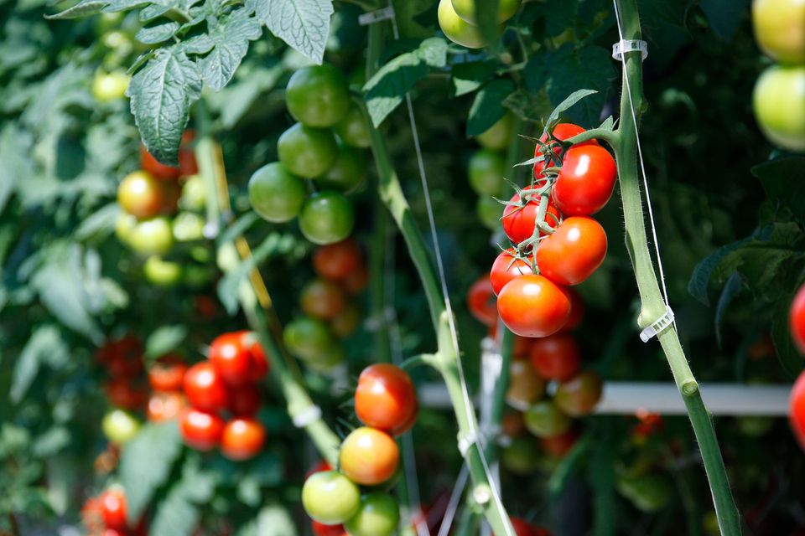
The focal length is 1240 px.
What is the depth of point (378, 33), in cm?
128.3
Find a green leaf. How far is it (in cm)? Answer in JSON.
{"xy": [164, 101], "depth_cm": 107.3}
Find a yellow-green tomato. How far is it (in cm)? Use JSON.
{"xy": [330, 497], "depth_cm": 125.9}
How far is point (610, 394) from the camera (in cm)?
156.7
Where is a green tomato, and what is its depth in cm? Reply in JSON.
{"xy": [318, 95], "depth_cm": 126.5}
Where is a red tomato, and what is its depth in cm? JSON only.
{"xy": [533, 306], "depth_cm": 99.3}
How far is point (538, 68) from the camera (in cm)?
119.3
